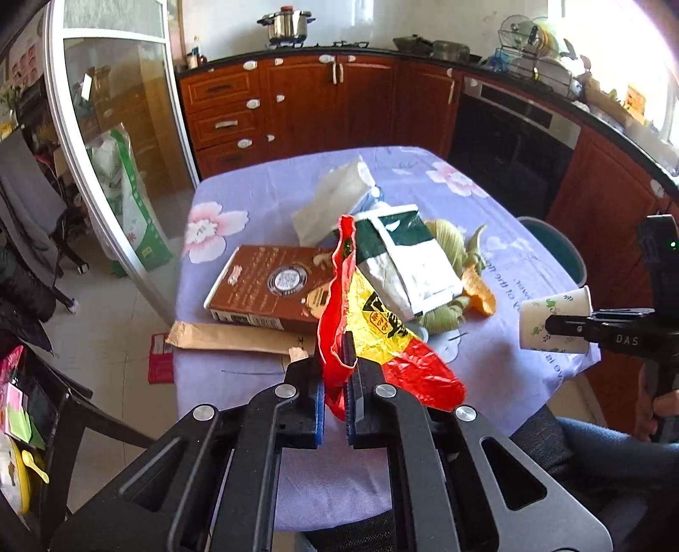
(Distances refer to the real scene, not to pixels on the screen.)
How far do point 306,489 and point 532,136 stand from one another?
107.5cm

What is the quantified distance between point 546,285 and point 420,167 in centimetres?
37.9

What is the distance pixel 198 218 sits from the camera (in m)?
0.41

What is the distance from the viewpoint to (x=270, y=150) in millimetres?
1356

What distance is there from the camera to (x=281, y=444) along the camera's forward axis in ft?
0.21

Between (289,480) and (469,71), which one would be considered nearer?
(289,480)

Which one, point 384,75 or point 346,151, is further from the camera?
point 384,75

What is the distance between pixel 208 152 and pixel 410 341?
1.49 m

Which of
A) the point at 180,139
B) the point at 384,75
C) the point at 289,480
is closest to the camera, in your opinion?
the point at 289,480

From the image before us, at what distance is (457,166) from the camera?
107.5 centimetres

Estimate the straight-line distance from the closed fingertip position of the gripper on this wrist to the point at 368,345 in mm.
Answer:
23

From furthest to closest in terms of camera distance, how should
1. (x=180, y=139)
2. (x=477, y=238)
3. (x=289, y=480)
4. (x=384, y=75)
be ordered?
1. (x=384, y=75)
2. (x=180, y=139)
3. (x=477, y=238)
4. (x=289, y=480)

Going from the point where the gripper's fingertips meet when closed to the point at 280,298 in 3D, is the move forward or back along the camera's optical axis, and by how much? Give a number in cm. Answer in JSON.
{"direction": "forward", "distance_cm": 13.4}

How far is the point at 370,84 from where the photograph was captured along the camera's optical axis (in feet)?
3.92

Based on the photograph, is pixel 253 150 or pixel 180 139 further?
pixel 253 150

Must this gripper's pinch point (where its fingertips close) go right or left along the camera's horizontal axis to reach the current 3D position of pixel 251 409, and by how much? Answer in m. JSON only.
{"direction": "left", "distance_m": 0.023}

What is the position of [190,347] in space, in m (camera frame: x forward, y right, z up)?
(0.248, -0.153, -0.079)

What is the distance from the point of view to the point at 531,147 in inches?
24.88

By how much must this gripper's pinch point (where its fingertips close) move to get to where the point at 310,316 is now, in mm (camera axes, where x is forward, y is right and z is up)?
(114, -20, -5)

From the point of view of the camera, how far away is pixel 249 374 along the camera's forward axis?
0.24 metres

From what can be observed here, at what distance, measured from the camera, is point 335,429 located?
0.656 feet

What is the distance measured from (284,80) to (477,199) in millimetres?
1189

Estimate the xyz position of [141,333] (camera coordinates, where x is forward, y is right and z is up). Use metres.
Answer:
(0.786, -0.725, -0.220)

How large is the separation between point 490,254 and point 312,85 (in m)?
1.31

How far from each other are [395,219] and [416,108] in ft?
4.41

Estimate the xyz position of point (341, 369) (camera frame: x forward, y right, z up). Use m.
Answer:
(0.087, 0.004, -0.033)

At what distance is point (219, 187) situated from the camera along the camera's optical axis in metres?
0.48
